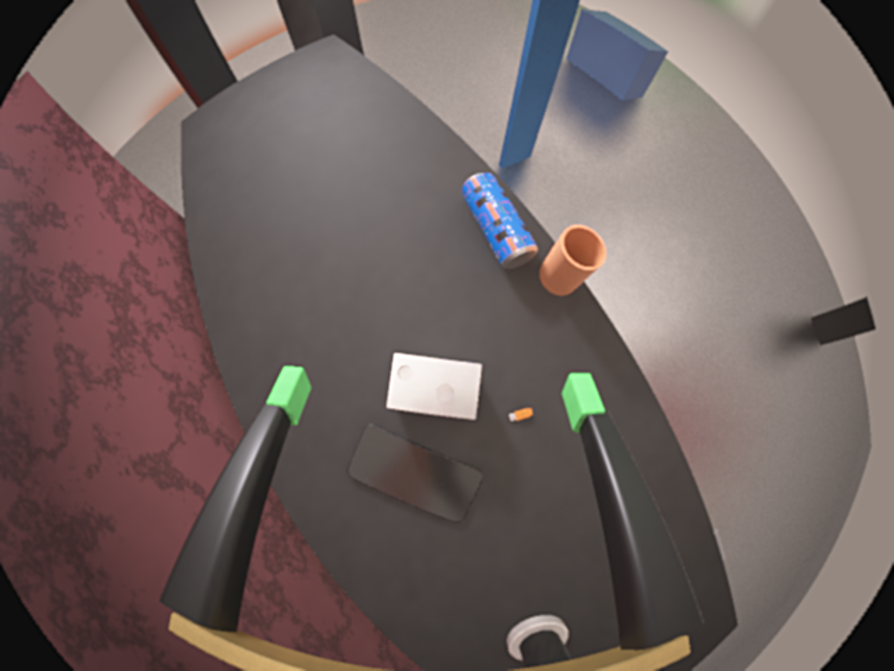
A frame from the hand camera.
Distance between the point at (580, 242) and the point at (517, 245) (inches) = 3
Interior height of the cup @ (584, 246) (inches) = 3
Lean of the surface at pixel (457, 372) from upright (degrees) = 90
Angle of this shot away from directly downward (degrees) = 12
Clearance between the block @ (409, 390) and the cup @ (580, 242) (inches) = 6
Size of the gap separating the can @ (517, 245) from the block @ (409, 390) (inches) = 5
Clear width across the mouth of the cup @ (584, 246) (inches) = 2
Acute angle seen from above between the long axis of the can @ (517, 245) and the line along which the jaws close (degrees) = 66
